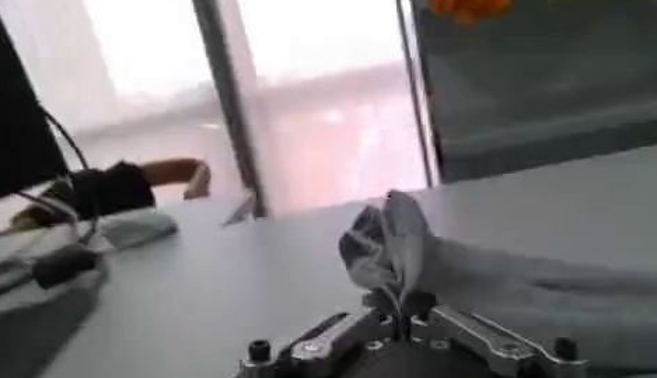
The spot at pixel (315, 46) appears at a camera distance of 1.71 meters.
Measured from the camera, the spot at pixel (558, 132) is 1.09 meters away.
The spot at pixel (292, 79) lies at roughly 1.76 meters from the camera.
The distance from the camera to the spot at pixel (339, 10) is 1.65 meters.
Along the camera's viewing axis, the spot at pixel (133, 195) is 1.70 meters out.
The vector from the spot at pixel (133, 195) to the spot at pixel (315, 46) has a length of 0.84 meters.
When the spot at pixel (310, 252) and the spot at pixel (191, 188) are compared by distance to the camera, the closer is the spot at pixel (310, 252).
